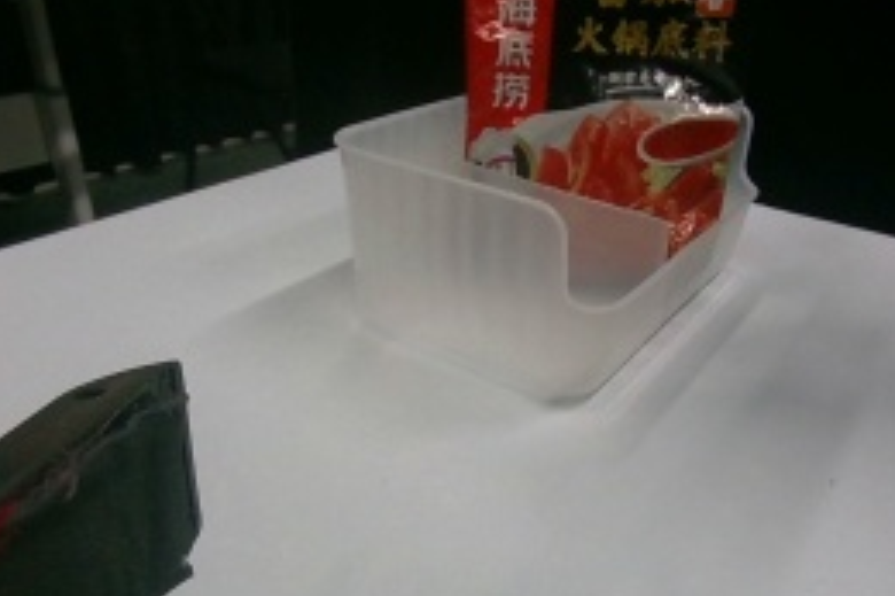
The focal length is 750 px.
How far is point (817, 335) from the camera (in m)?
0.400
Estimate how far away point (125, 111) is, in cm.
232.7
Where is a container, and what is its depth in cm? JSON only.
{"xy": [518, 273], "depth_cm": 29.7}
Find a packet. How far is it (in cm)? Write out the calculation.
Location: (604, 87)
Opposite edges: (469, 105), (738, 105)
Span in the image = 738 − 469 = 269 px
True span ≈ 13.6 cm
Depth = focal length × true span / span in the image = 750 × 13.6 / 269 = 37.9 cm
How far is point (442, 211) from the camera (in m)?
0.302
